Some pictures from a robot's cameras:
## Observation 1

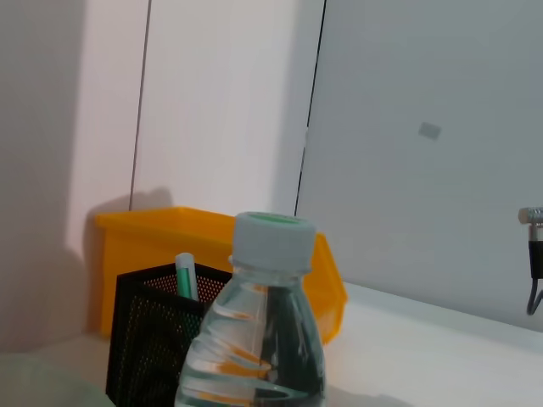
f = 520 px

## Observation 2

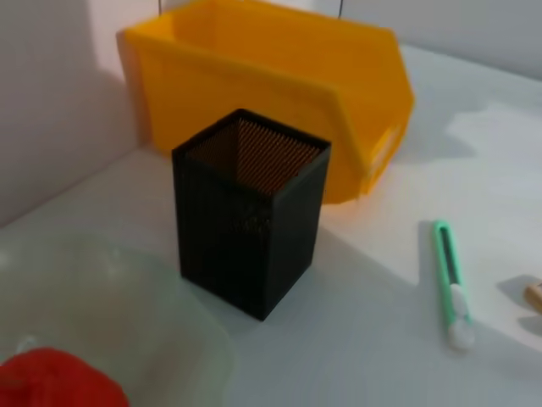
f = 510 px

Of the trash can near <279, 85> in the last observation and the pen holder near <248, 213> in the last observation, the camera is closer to the pen holder.
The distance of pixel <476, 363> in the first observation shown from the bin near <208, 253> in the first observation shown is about 13.4 inches.
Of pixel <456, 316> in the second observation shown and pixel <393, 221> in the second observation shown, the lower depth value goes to pixel <456, 316> in the second observation shown.
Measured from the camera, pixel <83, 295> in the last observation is 13.2 inches away.
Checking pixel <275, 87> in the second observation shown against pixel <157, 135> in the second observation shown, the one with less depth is pixel <275, 87> in the second observation shown.
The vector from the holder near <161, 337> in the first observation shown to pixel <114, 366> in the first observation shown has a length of 1.8 inches.
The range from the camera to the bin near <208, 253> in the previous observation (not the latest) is 17.6 inches.
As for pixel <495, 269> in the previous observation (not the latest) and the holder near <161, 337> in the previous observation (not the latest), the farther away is pixel <495, 269> in the previous observation (not the latest).
